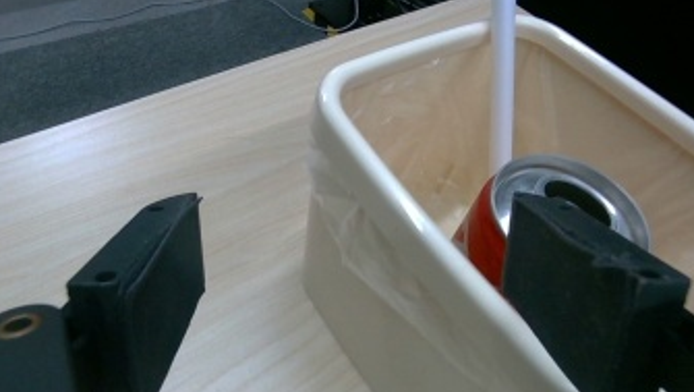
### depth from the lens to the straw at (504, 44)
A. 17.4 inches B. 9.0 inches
B

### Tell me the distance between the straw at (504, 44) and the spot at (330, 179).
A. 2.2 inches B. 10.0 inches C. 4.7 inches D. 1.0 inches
C

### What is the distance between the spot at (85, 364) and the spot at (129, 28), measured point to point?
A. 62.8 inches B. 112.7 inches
A

